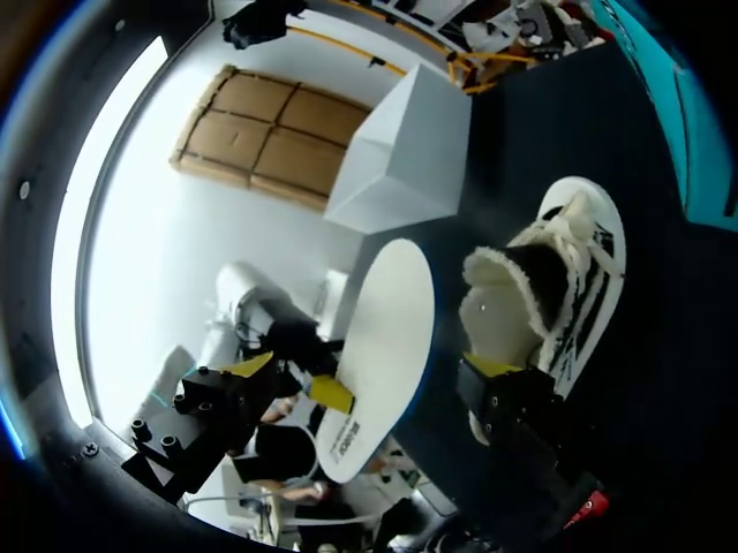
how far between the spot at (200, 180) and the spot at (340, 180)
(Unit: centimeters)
114.2 centimeters

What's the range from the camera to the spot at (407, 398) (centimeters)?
12.9 centimeters

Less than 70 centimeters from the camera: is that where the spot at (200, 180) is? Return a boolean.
False

